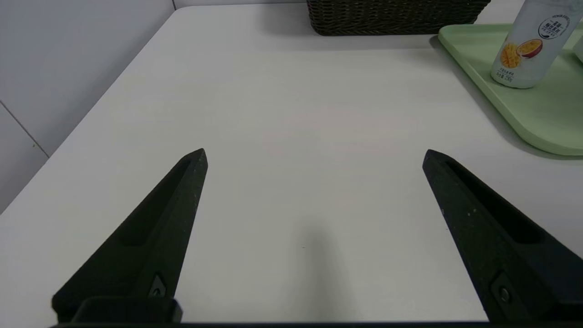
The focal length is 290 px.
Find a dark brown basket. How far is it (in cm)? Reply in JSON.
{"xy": [340, 17], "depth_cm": 41.2}
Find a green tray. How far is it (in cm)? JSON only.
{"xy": [541, 110], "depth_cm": 28.8}
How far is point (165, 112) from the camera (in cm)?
30.8
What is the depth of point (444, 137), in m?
0.265
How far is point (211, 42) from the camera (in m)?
0.432
